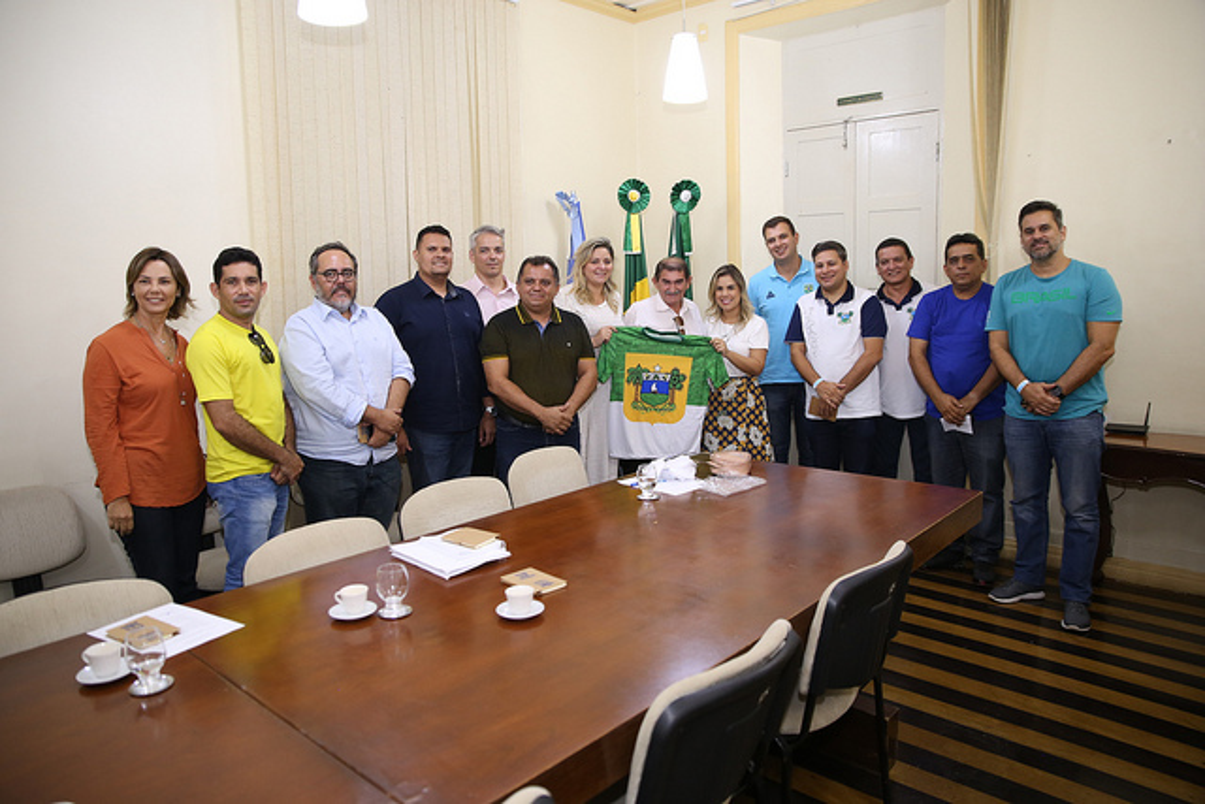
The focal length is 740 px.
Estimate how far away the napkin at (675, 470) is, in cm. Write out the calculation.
Edge pixels: (656, 470), (696, 467)
Physical size ≈ 17.7 cm
Apparent size = sqrt((696 - 656)^2 + (470 - 467)^2) = 40 px
Distance from the camera = focal length * physical size / apparent size = 740 * 17.7 / 40 = 327.4 cm
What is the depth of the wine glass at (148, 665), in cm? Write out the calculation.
Edge pixels: (138, 628), (153, 695)
Physical size ≈ 14.1 cm
Apparent size = sqrt((153 - 138)^2 + (695 - 628)^2) = 69 px
Distance from the camera = focal length * physical size / apparent size = 740 * 14.1 / 69 = 151.2 cm
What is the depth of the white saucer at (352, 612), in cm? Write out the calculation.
Edge pixels: (327, 614), (376, 610)
Physical size ≈ 12.3 cm
Apparent size = sqrt((376 - 327)^2 + (614 - 610)^2) = 49 px
Distance from the camera = focal length * physical size / apparent size = 740 * 12.3 / 49 = 185.8 cm
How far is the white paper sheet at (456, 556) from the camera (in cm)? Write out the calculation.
Edge pixels: (389, 548), (507, 557)
Physical size ≈ 35.6 cm
Apparent size = sqrt((507 - 389)^2 + (557 - 548)^2) = 118 px
Distance from the camera = focal length * physical size / apparent size = 740 * 35.6 / 118 = 223.3 cm
